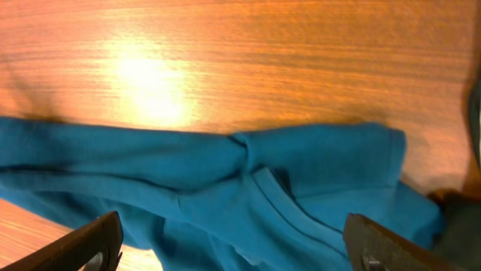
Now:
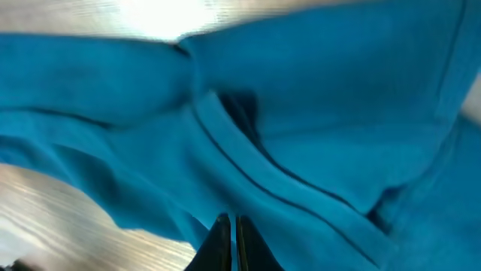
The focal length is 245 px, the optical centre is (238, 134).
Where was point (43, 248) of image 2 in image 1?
out of view
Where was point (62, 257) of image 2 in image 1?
out of view
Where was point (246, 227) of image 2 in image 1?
on the gripper
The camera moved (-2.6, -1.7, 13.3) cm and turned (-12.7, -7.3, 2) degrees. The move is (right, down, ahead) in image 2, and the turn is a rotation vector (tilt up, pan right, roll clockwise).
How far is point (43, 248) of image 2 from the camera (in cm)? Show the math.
In image 1: out of view, so can't triangulate
Depth by eye ≈ 42.4 cm
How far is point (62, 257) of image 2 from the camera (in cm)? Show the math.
In image 1: out of view, so can't triangulate
Depth by eye ≈ 41.0 cm
